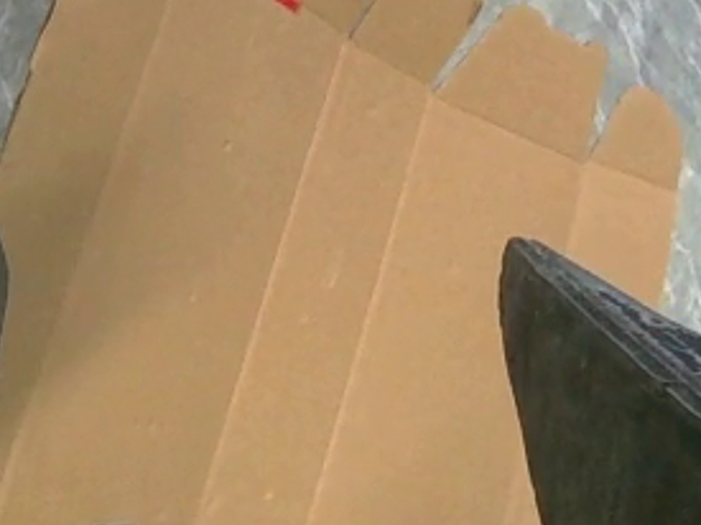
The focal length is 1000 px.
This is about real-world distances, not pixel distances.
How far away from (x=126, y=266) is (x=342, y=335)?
0.11 metres

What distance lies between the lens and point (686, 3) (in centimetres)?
67.6

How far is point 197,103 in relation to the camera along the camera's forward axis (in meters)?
0.29

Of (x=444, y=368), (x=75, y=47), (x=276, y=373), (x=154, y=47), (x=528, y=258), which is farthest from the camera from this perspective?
(x=444, y=368)

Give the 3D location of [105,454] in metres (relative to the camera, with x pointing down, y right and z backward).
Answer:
(0.057, -0.073, -0.302)

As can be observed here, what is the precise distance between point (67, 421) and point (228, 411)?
2.79 inches

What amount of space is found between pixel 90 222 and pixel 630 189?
272 millimetres

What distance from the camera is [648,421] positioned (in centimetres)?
10.5

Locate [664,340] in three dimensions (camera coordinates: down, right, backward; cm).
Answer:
(0.8, 3.4, -11.3)

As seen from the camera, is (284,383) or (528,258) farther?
(284,383)

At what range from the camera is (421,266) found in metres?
0.39

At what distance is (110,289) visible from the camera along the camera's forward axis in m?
0.28

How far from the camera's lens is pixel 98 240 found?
0.902ft

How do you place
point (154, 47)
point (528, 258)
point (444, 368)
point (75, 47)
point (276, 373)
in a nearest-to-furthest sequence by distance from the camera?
point (528, 258)
point (75, 47)
point (154, 47)
point (276, 373)
point (444, 368)

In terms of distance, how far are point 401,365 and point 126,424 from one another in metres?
0.12

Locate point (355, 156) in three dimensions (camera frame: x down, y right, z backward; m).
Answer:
(-0.039, 0.002, -0.362)

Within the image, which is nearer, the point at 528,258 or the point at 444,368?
the point at 528,258

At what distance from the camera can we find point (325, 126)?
0.35 m

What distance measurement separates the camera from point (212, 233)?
31.8 centimetres

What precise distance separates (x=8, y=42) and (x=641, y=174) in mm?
283

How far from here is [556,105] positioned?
0.42 m

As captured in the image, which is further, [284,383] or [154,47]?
[284,383]

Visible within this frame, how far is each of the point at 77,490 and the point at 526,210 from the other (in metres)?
0.22
